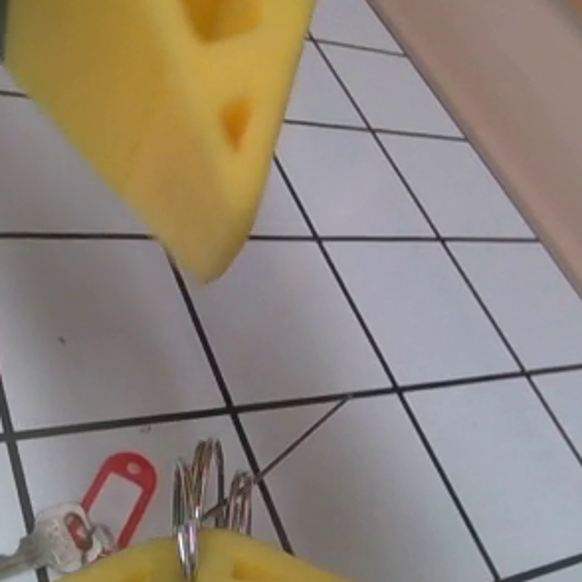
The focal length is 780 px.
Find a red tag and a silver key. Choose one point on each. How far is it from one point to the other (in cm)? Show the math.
Red tag: at (125, 484), depth ≈ 30.1 cm
Silver key: at (64, 543), depth ≈ 27.4 cm
Offset in the image plane ≈ 2.5 cm
Depth offset = 30.1 - 27.4 = 2.7 cm
Straight-line distance = √(offset in the image plane² + depth offset²) = √(2.5² + 2.7²) = 3.7 cm
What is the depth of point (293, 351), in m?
0.381
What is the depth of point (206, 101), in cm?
8.6
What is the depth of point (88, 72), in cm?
10.5
